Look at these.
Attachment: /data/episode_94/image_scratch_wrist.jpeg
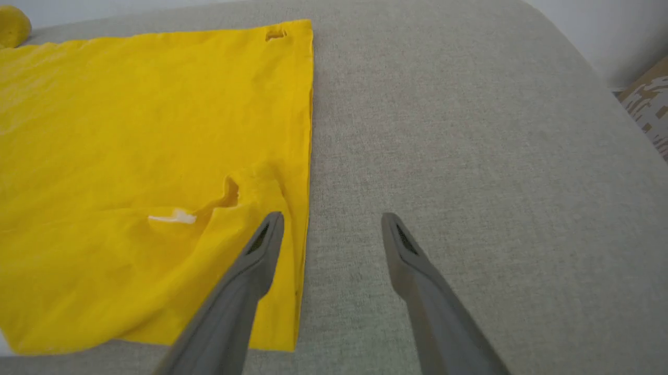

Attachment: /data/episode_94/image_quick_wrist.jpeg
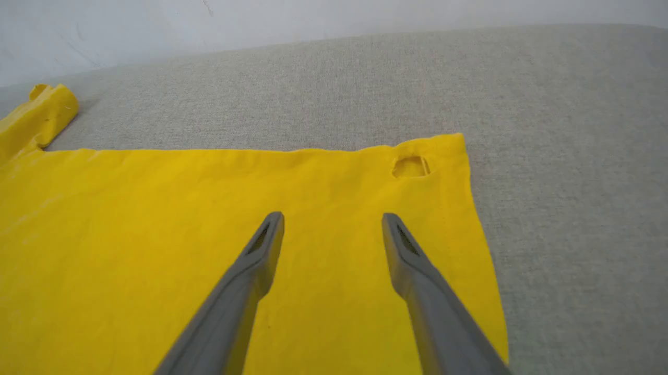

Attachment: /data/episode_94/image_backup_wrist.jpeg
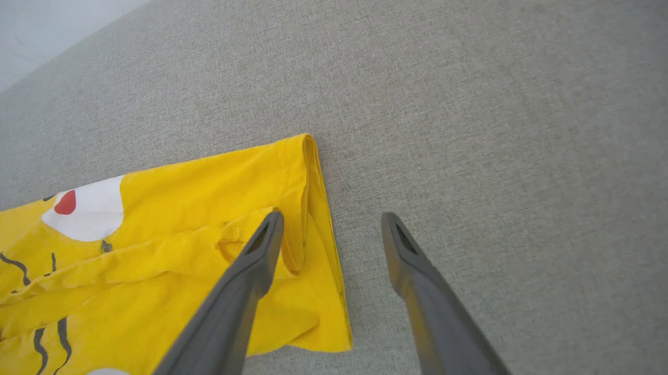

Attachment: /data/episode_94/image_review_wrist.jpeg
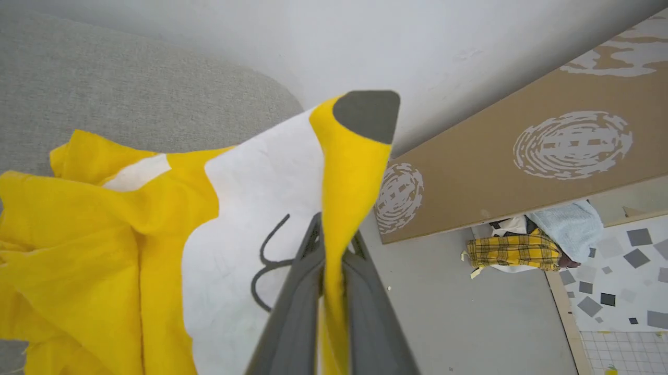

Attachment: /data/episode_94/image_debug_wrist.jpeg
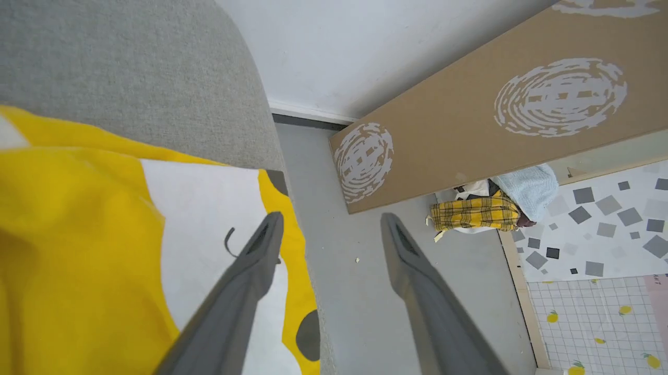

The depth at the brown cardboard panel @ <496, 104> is 45 centimetres.
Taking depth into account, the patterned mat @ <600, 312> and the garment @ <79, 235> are 201 centimetres apart.
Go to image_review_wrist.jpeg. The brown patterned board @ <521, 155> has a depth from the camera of 49 centimetres.
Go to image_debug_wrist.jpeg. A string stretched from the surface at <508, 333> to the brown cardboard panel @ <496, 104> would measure 152 centimetres.
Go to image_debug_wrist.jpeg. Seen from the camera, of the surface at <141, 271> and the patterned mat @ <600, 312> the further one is the patterned mat @ <600, 312>.
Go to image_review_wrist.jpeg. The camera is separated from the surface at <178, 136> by 24 centimetres.
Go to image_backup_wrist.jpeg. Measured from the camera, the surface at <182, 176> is 17 centimetres away.
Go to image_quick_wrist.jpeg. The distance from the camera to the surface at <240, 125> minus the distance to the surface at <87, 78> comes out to -9 centimetres.
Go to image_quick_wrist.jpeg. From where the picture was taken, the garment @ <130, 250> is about 14 centimetres away.
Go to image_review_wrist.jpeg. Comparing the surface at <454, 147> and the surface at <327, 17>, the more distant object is the surface at <454, 147>.
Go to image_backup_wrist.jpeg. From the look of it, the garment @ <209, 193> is 17 centimetres from the camera.
